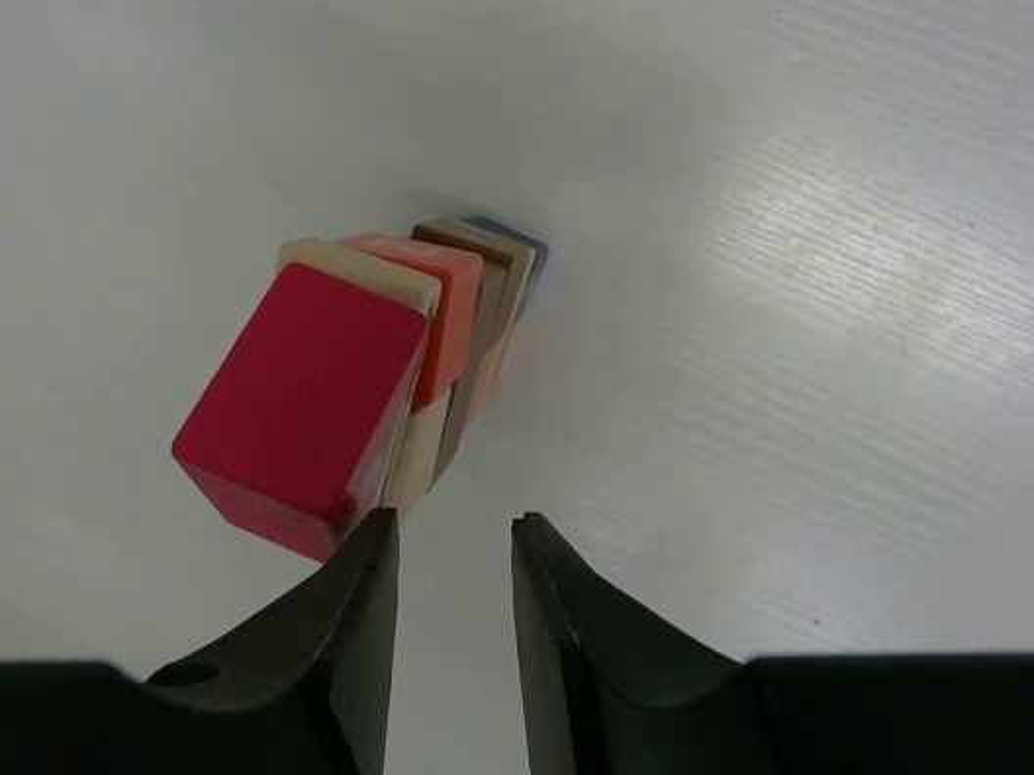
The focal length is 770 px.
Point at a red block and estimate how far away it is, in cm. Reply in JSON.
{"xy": [286, 439], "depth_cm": 13.0}
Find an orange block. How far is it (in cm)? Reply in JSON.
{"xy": [461, 269], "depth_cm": 16.4}
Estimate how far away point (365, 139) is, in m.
0.28
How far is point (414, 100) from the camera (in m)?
0.28
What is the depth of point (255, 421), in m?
0.13
